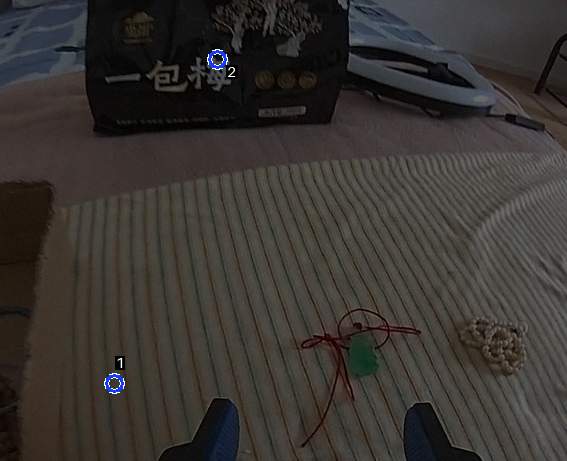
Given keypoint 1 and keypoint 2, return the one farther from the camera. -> Keypoint 2.
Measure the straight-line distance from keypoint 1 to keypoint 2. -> 282 millimetres.
